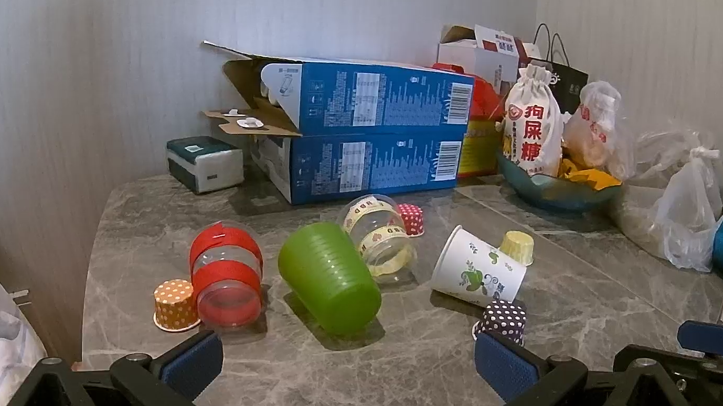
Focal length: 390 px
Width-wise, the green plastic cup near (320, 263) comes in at 2.4 in.
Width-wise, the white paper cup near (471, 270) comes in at 2.2 in.
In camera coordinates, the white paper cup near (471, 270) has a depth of 13.6 in.
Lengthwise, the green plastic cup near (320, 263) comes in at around 4.0 in.
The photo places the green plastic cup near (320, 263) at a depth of 12.5 in.
